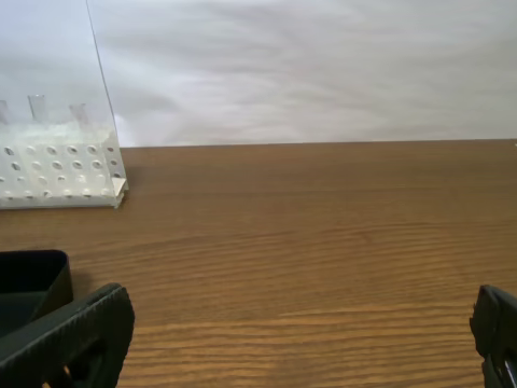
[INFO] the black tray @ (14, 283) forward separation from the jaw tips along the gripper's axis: 13.2cm
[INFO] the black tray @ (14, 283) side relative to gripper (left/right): Left
